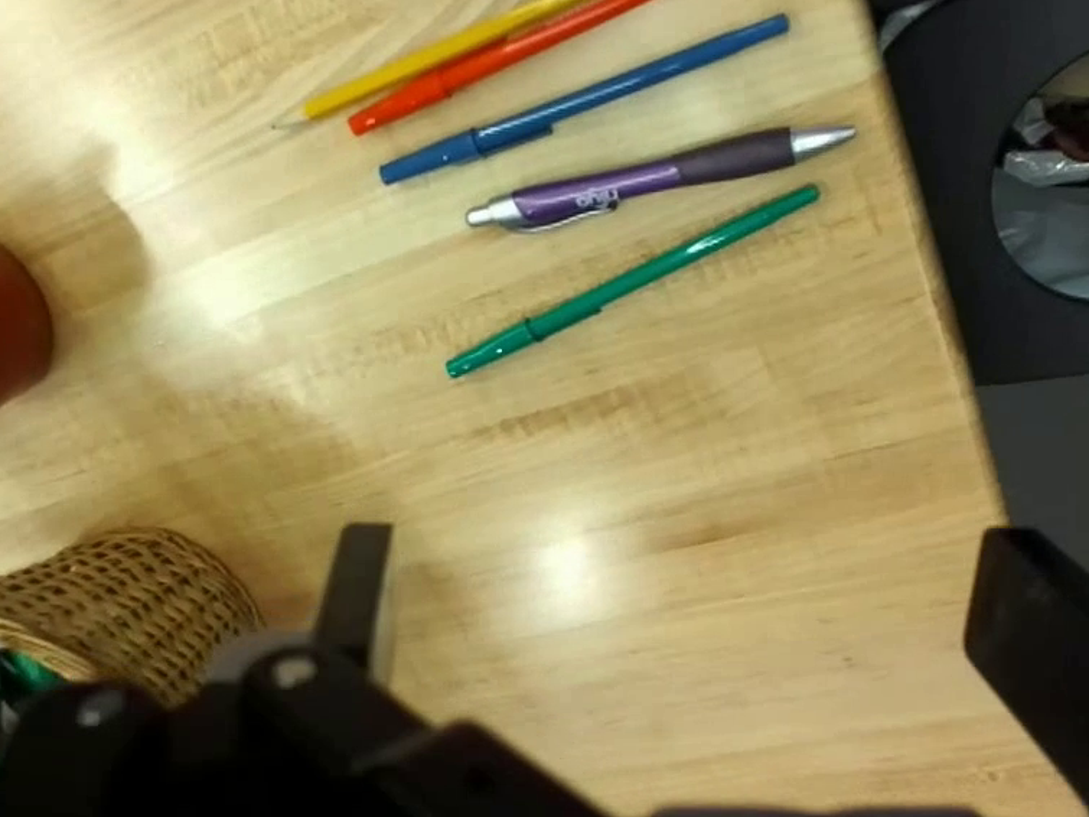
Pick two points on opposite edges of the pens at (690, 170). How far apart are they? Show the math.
True span ≈ 13.7 cm
Opposite edges: (468, 224), (855, 131)
Span in pixels = √((855 - 468)² + (224 - 131)²) = 398 px
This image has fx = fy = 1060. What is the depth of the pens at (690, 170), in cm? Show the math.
Depth = focal length × true span / span in pixels = 1060 × 13.7 / 398 = 36.5 cm
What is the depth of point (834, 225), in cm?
37.1
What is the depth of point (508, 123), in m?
0.377
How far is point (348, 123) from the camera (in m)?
0.389
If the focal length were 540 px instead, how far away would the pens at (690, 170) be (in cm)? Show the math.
Depth = focal length × true span / span in pixels = 540 × 13.7 / 398 = 18.6 cm
